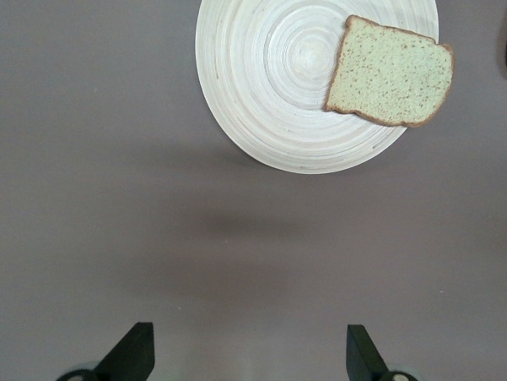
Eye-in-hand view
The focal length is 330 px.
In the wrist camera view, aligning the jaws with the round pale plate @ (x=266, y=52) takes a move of 0.003 meters to the right and 0.238 meters up.
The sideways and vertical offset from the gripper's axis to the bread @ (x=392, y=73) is 0.160 meters to the right and 0.205 meters up.
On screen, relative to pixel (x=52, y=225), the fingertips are lower.
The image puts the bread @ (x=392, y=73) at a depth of 0.405 meters.
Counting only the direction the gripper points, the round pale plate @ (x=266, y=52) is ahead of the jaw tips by 0.281 meters.
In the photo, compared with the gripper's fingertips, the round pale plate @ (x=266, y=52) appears higher.
